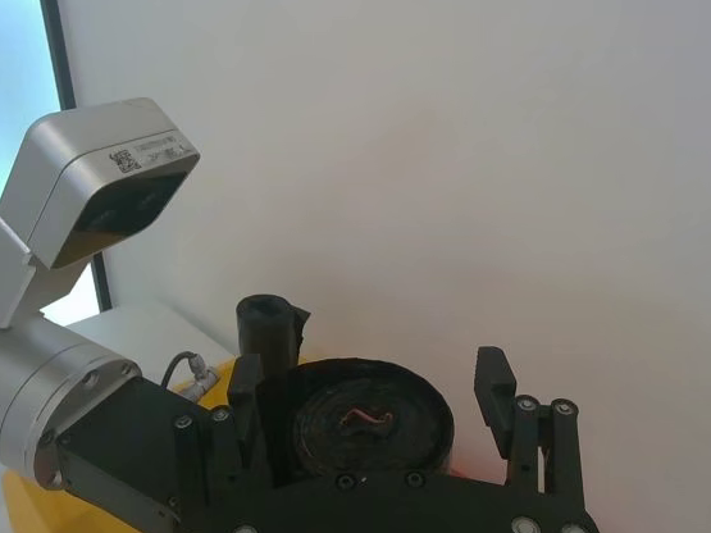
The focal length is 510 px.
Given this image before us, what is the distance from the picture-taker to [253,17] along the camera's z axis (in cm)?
39.3

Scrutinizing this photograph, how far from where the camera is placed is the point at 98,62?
577mm

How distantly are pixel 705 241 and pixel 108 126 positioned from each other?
0.847ft

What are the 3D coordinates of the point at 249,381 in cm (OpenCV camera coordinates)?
(-3.2, 3.4, 15.0)

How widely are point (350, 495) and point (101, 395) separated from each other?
0.370 feet

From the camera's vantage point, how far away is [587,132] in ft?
0.864

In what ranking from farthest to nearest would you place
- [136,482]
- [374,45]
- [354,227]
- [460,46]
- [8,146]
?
[8,146] > [354,227] > [374,45] > [460,46] > [136,482]

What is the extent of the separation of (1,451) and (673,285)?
298 mm

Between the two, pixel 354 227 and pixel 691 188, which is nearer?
pixel 691 188

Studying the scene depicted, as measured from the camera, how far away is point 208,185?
50.9 centimetres

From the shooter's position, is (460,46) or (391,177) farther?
(391,177)

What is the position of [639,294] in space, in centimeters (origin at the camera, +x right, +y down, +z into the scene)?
(15.1, 1.5, 26.8)

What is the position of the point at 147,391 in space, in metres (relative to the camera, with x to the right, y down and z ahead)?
(-0.077, 0.046, 0.184)

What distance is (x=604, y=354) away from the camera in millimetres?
290

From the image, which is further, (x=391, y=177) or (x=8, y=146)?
(x=8, y=146)

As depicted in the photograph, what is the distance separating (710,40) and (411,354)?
0.878ft

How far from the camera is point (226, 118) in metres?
0.455

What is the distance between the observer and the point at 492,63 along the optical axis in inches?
11.23

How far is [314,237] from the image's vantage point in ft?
1.413

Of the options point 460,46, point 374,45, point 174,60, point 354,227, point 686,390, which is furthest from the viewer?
point 174,60

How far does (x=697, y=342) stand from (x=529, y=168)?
0.410 ft

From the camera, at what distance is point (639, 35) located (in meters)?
0.237

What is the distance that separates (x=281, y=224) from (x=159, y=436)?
0.992ft
